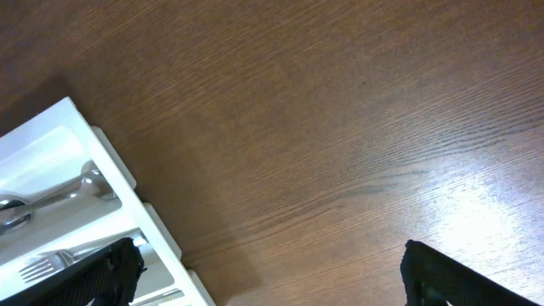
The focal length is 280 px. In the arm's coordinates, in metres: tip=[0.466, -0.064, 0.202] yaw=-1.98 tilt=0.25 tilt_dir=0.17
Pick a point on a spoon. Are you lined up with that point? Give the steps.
Spoon: pixel (89, 185)
Spot straight below the gripper: (297, 142)
Gap right in the image ≈ -0.261 m
Gap up in the image ≈ -0.063 m
Image right, in the arm's axes = (cos(yaw), sin(yaw)) = (cos(-1.98), sin(-1.98)) = (-0.398, -0.917)
Image up, in the arm's axes = (-sin(yaw), cos(yaw)) = (0.917, -0.398)
Move = gap right × image right + gap up × image up = -0.261 × (-0.398, -0.917) + (-0.063) × (0.917, -0.398) = (0.046, 0.264) m
Target = tip + move = (0.466, -0.064) + (0.046, 0.264) = (0.512, 0.200) m
Length of the move = √(0.046² + 0.264²) = 0.268 m
Lined up (within 0.02 m)? 0.268 ≥ 0.02, so no
